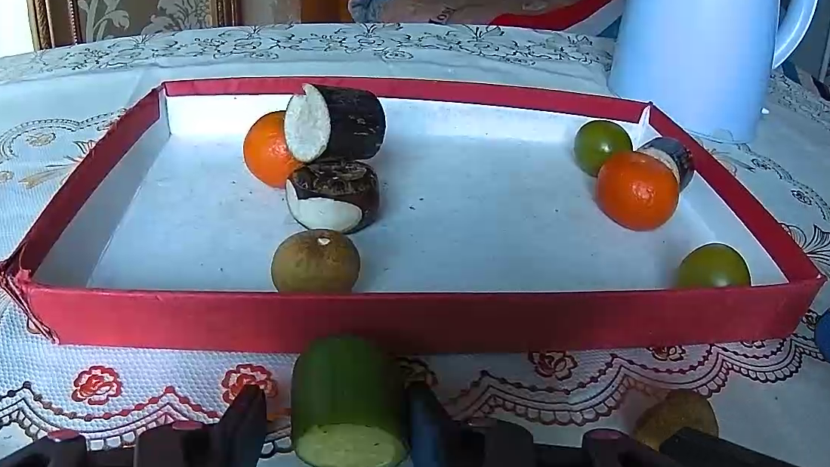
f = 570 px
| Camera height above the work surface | 14 centimeters |
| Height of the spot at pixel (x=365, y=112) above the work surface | 5 centimeters |
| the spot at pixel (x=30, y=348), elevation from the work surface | 0 centimeters |
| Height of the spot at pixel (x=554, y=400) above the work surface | 0 centimeters |
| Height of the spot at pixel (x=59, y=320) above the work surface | 2 centimeters |
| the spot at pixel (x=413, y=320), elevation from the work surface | 2 centimeters |
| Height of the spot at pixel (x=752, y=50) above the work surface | 8 centimeters |
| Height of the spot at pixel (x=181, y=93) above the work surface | 3 centimeters |
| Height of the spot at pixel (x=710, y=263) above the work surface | 3 centimeters |
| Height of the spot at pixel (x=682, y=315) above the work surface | 2 centimeters |
